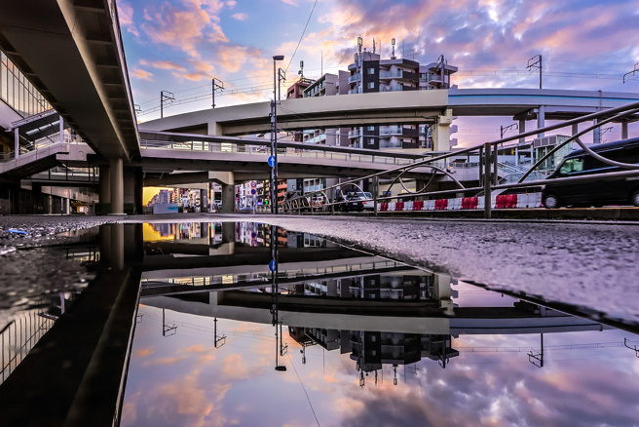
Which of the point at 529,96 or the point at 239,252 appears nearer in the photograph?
the point at 239,252

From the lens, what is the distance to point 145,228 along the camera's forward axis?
6315 mm

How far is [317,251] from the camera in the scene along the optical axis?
109 inches

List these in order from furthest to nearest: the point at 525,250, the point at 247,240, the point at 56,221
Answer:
the point at 56,221 → the point at 247,240 → the point at 525,250

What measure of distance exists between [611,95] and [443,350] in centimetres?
5136

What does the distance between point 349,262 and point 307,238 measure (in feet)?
5.78

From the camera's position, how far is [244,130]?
44.1 metres

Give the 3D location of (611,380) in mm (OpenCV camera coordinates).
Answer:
(421, 242, 641)

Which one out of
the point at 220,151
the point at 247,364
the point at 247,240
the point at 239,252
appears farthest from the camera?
the point at 220,151

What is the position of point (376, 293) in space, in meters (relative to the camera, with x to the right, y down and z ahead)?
(0.17, 0.24, 1.34)

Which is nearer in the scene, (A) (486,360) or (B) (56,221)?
(A) (486,360)

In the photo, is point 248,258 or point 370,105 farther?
point 370,105

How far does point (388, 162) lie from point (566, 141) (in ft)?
118

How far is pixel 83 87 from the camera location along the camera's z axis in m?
13.0

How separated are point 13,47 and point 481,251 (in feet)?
39.5

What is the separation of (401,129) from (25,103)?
49646mm

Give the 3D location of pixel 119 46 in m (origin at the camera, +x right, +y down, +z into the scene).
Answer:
(-5.34, -4.45, 11.70)

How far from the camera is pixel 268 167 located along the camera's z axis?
32.8 m

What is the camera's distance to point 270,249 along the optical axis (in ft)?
9.86

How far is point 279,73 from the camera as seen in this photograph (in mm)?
35124

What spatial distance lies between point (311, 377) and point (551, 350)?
44 centimetres

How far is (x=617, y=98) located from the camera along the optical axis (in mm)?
42403

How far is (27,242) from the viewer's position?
252cm
